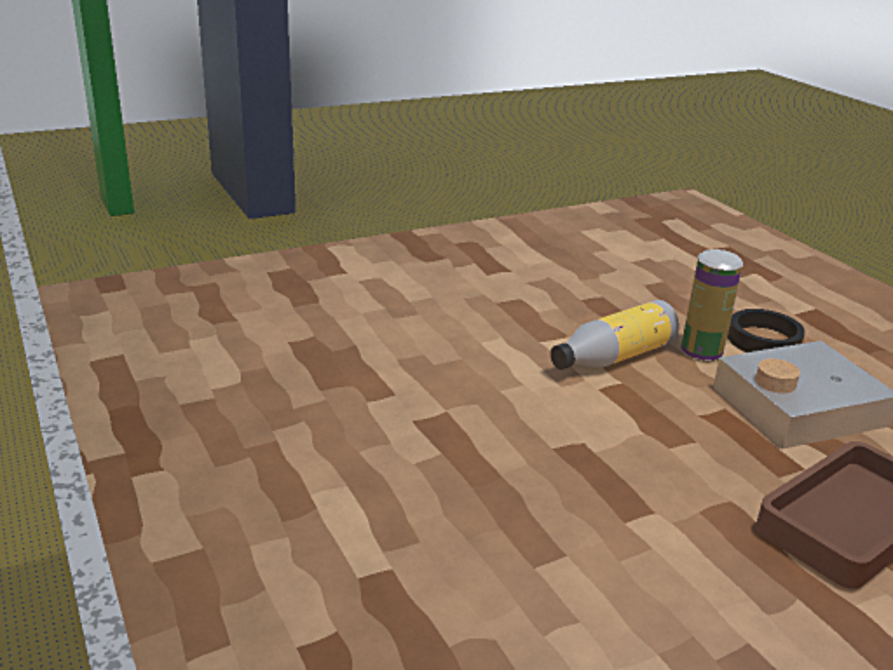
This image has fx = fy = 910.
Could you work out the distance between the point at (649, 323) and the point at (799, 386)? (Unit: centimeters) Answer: 19 cm
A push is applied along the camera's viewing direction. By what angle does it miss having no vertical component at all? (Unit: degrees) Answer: 29 degrees
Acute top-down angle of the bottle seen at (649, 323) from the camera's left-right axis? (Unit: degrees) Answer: 35 degrees
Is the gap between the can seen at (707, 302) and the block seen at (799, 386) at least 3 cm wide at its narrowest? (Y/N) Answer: Y
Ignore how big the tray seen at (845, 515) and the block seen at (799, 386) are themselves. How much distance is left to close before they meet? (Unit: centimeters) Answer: 4 cm
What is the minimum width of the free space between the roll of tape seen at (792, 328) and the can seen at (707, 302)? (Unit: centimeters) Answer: 3 cm
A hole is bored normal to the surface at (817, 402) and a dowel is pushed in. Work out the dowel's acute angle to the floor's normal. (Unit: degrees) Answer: 2 degrees
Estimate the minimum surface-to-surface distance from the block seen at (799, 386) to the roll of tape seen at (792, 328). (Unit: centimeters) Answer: 3 cm
